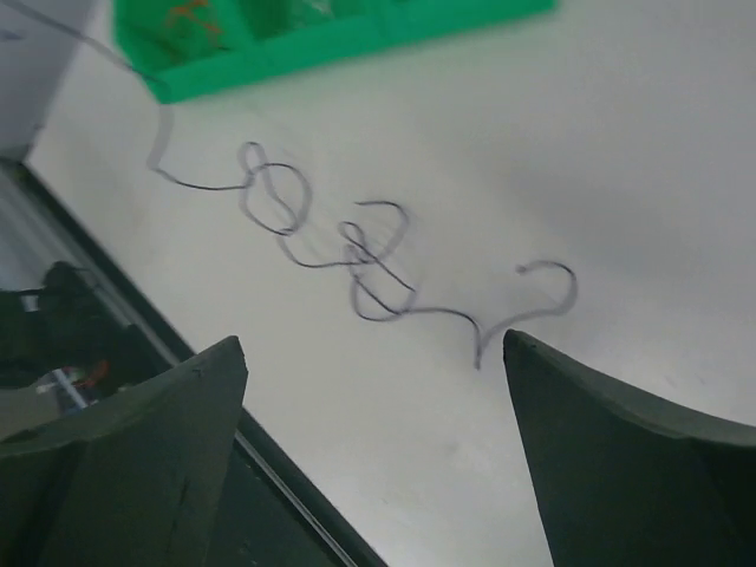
To reach the green divided tray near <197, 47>, the hand has to go left.
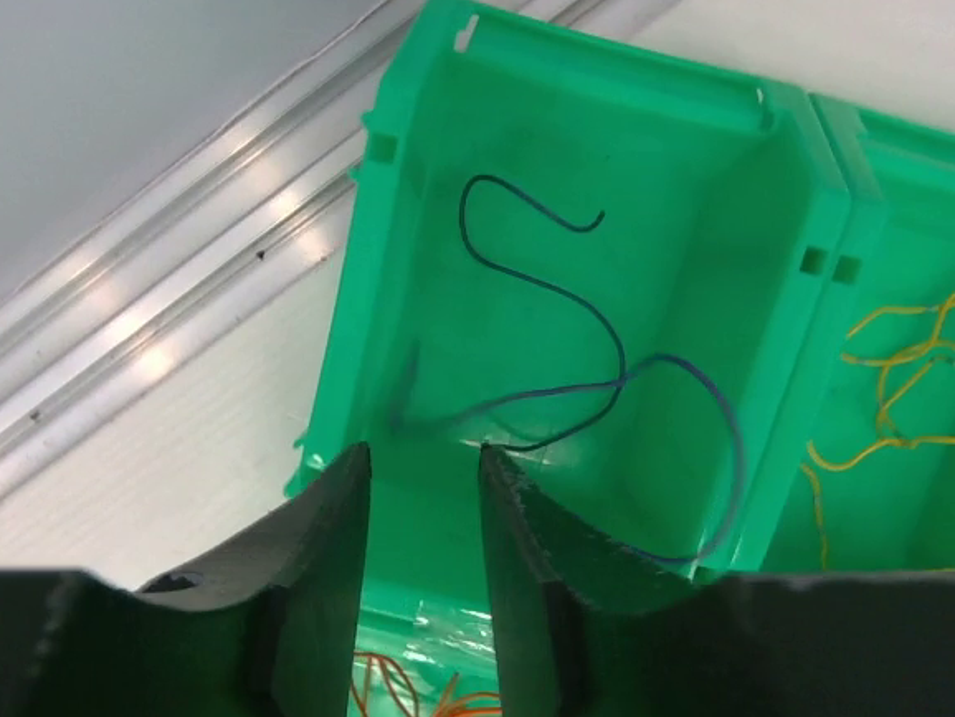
To reach the green divided tray near <891, 506>, the hand has to go right.
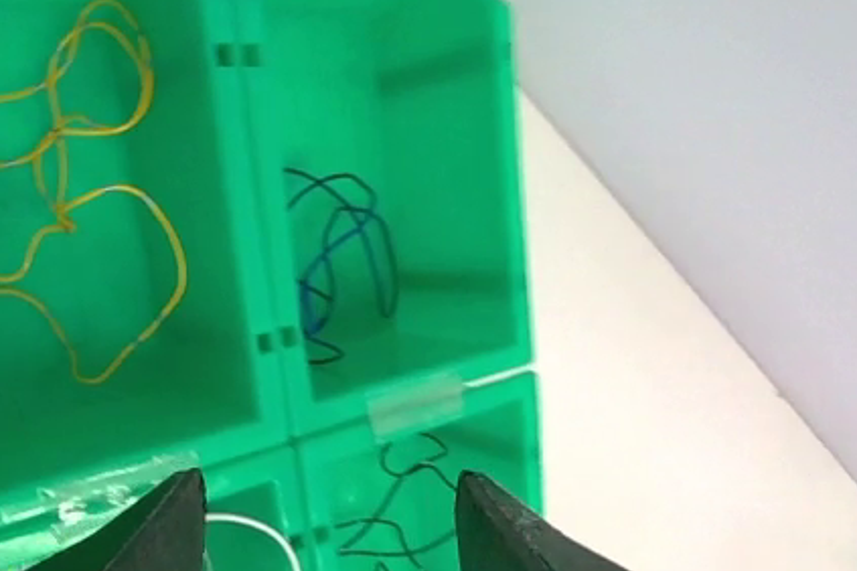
To reach the green divided tray near <375, 53>, the hand has to go right.
